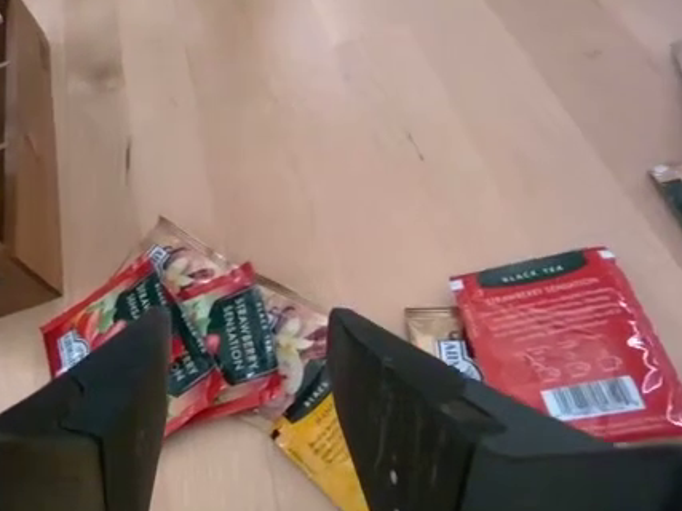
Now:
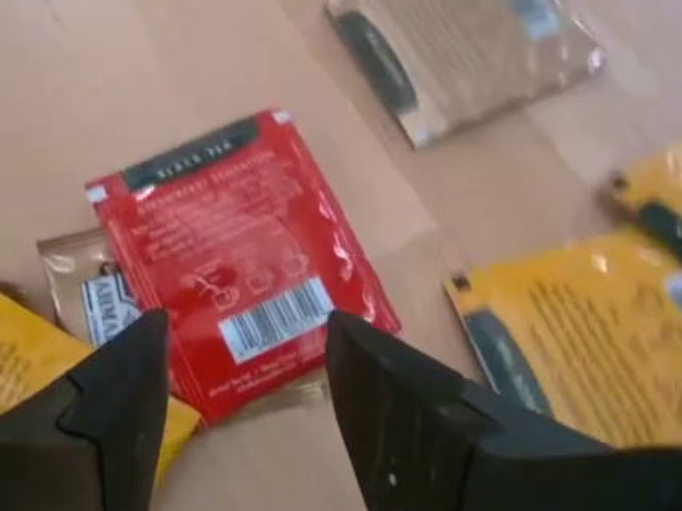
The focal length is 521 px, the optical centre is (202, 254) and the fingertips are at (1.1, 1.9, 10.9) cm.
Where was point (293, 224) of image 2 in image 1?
[610, 333]
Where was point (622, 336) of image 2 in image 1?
out of view
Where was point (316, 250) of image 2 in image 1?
[629, 355]
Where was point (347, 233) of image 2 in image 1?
[657, 348]
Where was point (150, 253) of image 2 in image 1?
[493, 331]
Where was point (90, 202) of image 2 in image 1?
[451, 289]
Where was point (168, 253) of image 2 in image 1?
[506, 334]
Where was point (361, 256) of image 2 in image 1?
[670, 367]
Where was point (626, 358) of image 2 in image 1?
out of view
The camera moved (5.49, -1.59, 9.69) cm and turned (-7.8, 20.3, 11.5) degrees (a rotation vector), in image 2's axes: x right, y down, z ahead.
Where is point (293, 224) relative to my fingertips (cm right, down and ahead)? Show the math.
In image 1: (610, 333)
Lens distortion: too large to triangulate
Estimated depth ~ 14.9 cm
Right of the camera = (x - centre x) * depth / focal length = (293 - 202) * 14.9 / 521 = 2.6 cm
Down from the camera = (y - centre y) * depth / focal length = (224 - 254) * 14.9 / 521 = -0.9 cm
Offset = (right, down, depth) - fingertips = (2.6, -0.9, 14.9) - (1.1, 1.9, 10.9) = (1.5, -2.8, 4.0) cm
Between the fingers? no
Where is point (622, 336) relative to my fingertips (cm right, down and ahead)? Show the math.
In image 1: out of view, so can't triangulate
Estimated depth ~ 13.8 cm
Right of the camera ~ 11.3 cm
Down from the camera ~ 2.2 cm
Offset = (right, down, depth) - fingertips = (11.3, 2.2, 13.8) - (1.1, 1.9, 10.9) = (10.2, 0.3, 2.9) cm
Between the fingers? no
